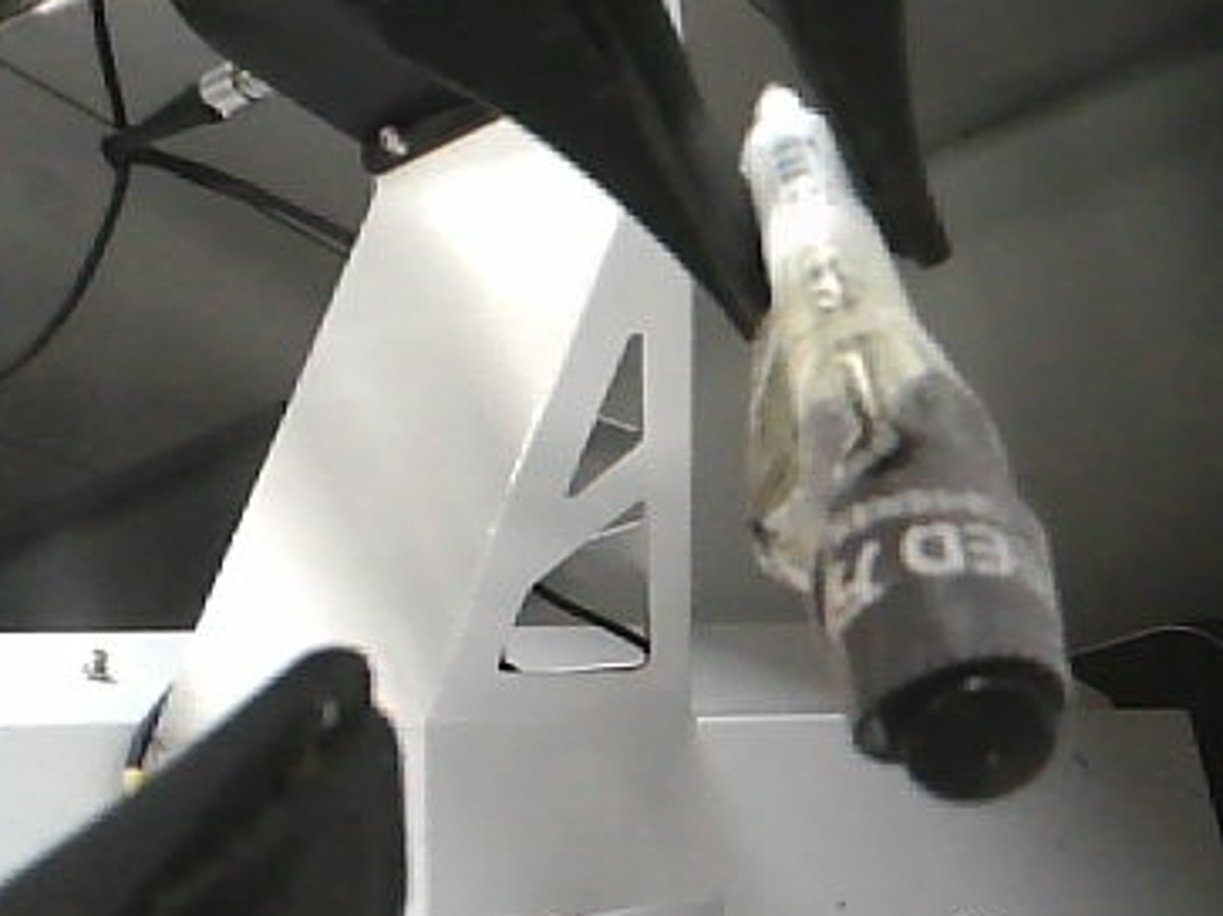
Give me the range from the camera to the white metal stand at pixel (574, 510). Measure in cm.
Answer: about 52.3 centimeters
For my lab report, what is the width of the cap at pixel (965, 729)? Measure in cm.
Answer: about 1.4 centimeters
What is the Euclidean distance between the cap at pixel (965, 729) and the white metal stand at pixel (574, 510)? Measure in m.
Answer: about 0.410 meters
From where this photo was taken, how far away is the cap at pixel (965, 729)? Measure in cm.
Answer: about 12.7 centimeters
